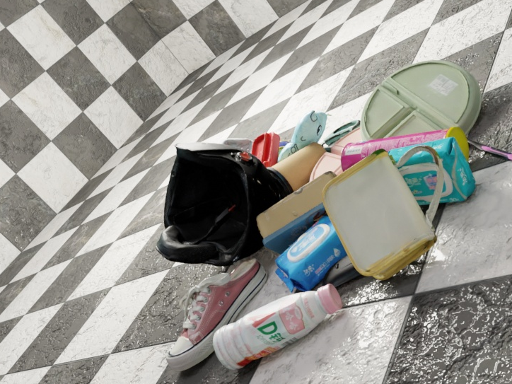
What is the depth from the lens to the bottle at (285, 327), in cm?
95.1
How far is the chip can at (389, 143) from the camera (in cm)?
107.7
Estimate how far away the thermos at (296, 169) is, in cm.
135.3
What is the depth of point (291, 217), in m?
1.103
